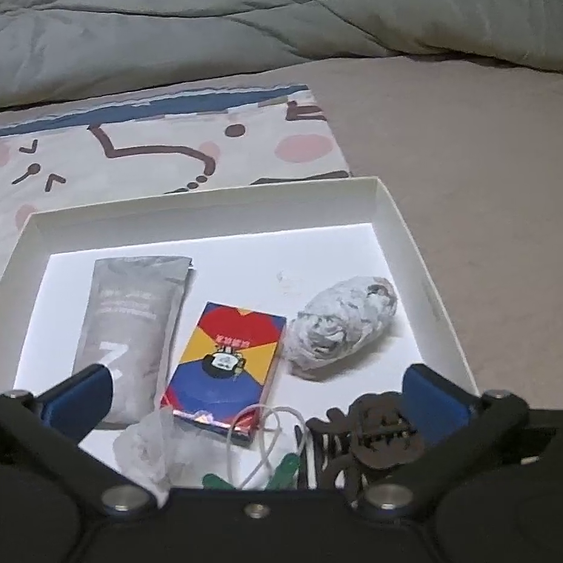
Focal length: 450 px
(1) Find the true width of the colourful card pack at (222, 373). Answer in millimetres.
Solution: about 60 millimetres
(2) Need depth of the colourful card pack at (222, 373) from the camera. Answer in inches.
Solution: about 11.1 inches
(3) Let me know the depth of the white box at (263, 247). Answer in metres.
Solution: about 0.391 metres
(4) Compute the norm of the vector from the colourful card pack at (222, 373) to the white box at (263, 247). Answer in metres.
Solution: about 0.139 metres
